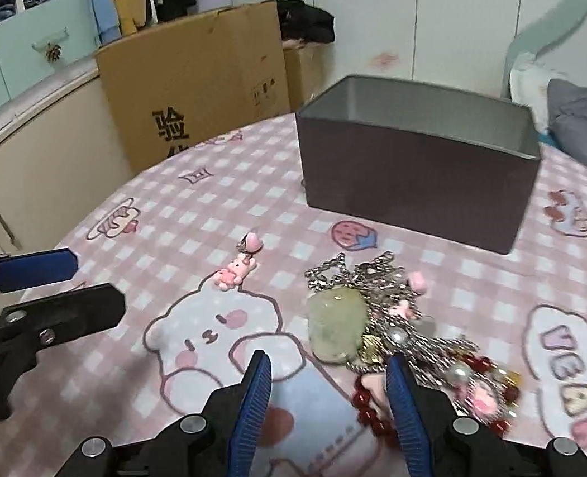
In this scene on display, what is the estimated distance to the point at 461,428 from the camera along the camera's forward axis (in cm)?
6.7

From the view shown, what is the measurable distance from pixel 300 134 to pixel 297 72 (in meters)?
0.978

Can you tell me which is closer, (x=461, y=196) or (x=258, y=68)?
(x=461, y=196)

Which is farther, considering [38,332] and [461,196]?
[461,196]

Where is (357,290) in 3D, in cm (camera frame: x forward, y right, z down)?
(17.1, 3.2, 2.6)

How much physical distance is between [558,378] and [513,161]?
11.0cm

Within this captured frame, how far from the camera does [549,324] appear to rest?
140mm

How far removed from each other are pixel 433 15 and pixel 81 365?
142.1 cm

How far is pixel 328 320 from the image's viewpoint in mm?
162

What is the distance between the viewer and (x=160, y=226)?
0.244 metres

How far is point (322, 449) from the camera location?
0.118 meters

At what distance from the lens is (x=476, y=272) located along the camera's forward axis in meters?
0.174

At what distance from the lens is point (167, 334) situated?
0.172 metres

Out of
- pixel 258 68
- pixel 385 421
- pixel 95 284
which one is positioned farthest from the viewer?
pixel 258 68

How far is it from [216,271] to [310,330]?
0.233ft

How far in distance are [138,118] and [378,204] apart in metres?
0.892

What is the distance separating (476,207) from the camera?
17.2 cm

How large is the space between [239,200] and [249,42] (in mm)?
681

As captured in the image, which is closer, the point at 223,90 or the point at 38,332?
the point at 38,332

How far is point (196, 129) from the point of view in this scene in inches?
33.64

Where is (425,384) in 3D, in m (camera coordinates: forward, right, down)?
(0.128, 0.055, 0.061)

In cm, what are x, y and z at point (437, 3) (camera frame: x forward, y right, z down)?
(99.4, 50.4, -90.7)

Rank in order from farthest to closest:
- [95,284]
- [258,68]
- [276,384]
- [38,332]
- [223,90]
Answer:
[258,68]
[223,90]
[95,284]
[276,384]
[38,332]
